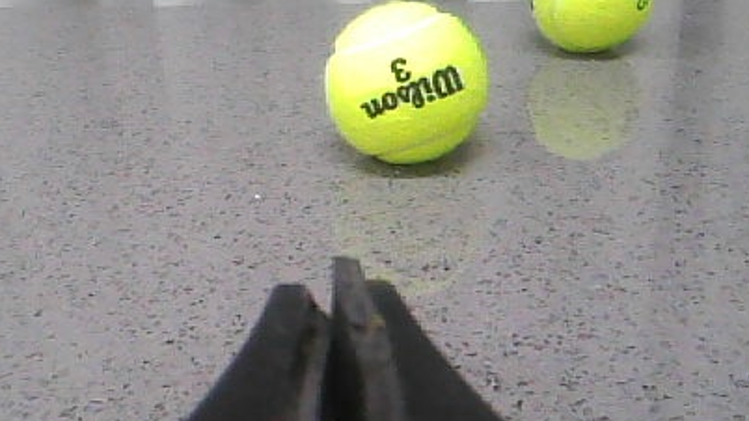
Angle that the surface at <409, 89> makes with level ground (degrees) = 76
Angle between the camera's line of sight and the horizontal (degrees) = 27
